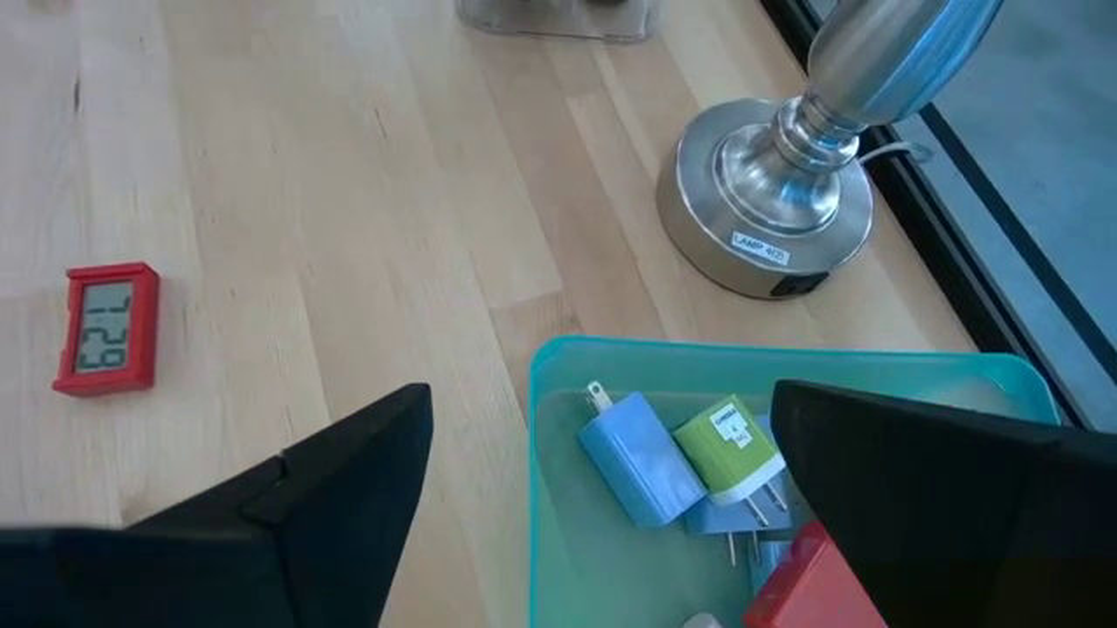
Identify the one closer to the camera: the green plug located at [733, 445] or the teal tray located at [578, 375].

The green plug.

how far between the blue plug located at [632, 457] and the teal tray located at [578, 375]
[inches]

Approx. 2.1 inches.

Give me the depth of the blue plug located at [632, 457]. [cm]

Approx. 25.4 centimeters.

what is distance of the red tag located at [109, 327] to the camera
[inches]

Approx. 10.8 inches.

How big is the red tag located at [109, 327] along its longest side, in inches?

Approx. 2.5 inches.

